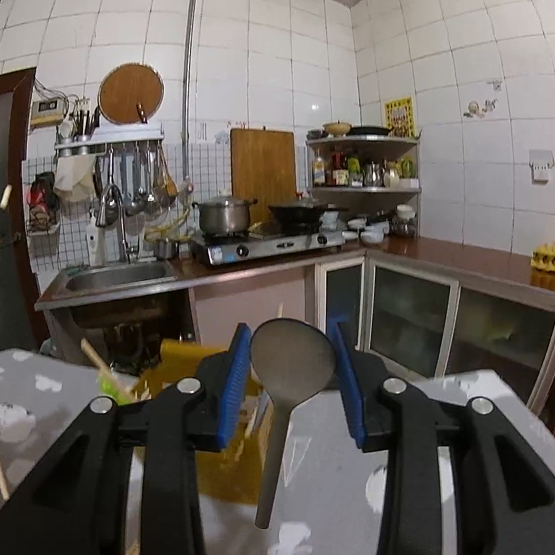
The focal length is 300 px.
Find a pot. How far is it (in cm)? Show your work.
Location: (222, 214)
Opposite edges: (224, 196), (228, 234)
Size in pixels = √((228 − 224)² + (234 − 196)²) = 38 px
Real size ≈ 17.3 cm
Depth = focal length × real size / size in pixels = 300 × 17.3 / 38 = 136.6 cm
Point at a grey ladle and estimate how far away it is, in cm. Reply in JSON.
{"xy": [293, 358], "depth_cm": 11.7}
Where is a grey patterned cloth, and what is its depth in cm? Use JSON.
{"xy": [327, 507], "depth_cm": 23.4}
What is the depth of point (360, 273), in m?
1.555
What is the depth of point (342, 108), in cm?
205.0
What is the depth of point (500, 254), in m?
1.290
